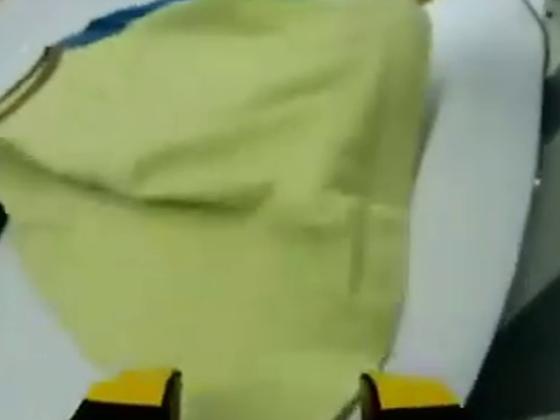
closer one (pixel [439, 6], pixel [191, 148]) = pixel [191, 148]
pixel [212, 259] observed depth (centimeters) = 17.6
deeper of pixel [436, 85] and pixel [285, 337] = pixel [436, 85]
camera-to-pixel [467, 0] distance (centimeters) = 31.6
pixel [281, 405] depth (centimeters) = 13.5
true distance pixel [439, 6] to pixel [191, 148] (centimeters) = 29.3
